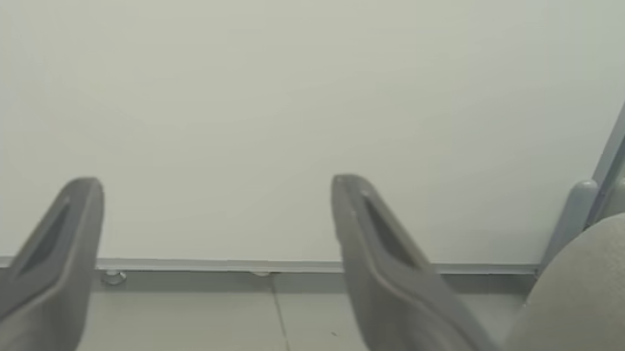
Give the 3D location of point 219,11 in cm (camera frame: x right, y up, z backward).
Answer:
(-10.7, 19.0, -64.1)

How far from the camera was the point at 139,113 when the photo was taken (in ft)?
2.241

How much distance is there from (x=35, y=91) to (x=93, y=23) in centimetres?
11.0

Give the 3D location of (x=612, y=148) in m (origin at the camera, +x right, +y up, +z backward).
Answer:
(0.441, 0.042, -0.916)

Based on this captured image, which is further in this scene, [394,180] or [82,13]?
[394,180]

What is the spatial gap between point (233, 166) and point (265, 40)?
7.06 inches

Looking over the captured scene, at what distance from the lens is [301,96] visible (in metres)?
0.731

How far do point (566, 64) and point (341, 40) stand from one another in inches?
12.79

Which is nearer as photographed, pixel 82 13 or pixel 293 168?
pixel 82 13

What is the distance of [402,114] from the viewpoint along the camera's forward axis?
78.8 cm

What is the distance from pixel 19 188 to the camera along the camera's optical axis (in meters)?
0.692

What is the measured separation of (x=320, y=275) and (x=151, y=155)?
0.385 m

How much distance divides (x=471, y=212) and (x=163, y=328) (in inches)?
19.05

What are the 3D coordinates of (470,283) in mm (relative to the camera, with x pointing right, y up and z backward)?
(250, -174, -998)

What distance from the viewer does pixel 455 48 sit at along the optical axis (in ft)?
2.474

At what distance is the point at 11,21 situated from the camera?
1.898 feet

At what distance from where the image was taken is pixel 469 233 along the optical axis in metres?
0.936

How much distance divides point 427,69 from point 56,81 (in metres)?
0.466

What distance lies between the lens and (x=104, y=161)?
703mm

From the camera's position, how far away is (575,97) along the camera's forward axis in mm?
849
